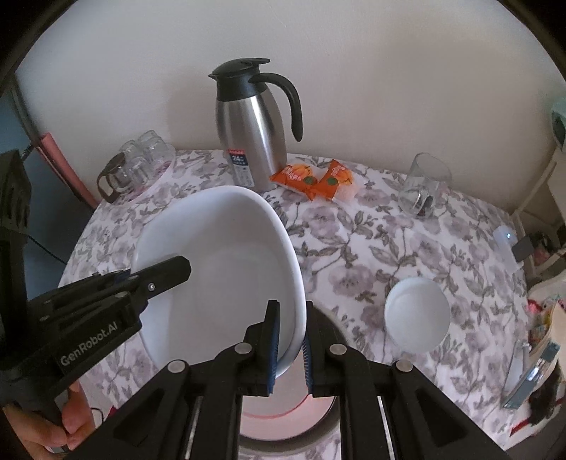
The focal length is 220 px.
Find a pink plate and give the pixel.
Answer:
[283, 410]

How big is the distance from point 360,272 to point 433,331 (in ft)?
0.520

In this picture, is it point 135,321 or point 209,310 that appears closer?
point 135,321

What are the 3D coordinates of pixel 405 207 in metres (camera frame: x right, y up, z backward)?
(0.246, 0.086, -0.396)

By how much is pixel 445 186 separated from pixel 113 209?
84.3 centimetres

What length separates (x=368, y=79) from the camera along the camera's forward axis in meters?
0.315

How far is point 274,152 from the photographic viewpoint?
1.265 ft

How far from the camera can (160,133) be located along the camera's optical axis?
55.2 centimetres

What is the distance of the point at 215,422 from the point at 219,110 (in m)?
0.407

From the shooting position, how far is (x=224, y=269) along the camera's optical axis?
151mm

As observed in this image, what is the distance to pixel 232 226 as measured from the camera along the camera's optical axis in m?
0.136

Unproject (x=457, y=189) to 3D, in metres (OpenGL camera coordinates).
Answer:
(0.461, 0.161, -0.438)

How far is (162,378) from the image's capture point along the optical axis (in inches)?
2.15

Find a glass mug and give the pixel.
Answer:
(423, 187)

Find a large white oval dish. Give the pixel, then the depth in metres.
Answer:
(219,262), 0.152 metres

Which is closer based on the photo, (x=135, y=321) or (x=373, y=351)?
(x=135, y=321)

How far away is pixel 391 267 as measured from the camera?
34.5 cm

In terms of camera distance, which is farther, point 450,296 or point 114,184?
point 114,184

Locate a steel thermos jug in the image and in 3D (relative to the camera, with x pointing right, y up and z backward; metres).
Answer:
(252,134), at (-0.059, 0.199, -0.338)

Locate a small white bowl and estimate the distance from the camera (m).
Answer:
(417, 315), 0.286 m

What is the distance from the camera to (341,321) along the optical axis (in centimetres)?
31.4

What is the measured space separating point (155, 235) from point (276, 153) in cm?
32.6
